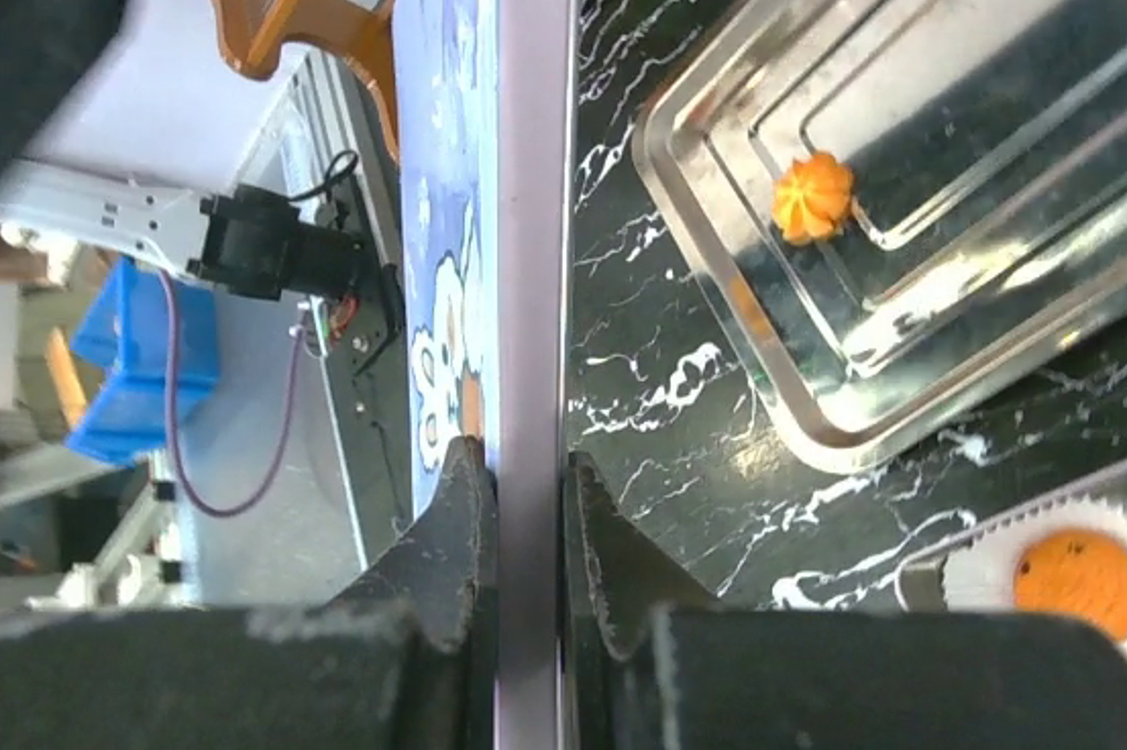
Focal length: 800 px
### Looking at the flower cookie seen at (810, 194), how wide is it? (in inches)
1.5

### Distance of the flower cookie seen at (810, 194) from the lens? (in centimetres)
39.4

